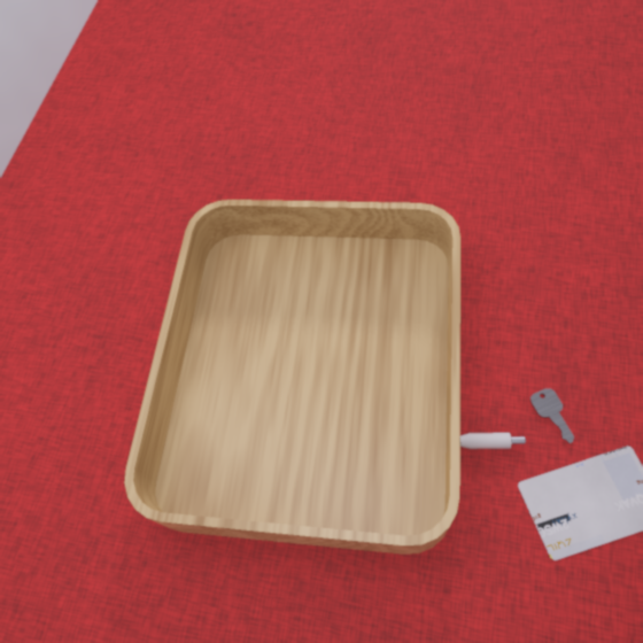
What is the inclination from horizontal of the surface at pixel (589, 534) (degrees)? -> 0 degrees
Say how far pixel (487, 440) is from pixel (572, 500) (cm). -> 7cm
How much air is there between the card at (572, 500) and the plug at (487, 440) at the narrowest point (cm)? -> 2cm
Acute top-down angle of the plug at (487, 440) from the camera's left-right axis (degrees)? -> 1 degree
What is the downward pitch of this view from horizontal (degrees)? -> 62 degrees
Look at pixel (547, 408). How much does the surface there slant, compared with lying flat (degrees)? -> 0 degrees
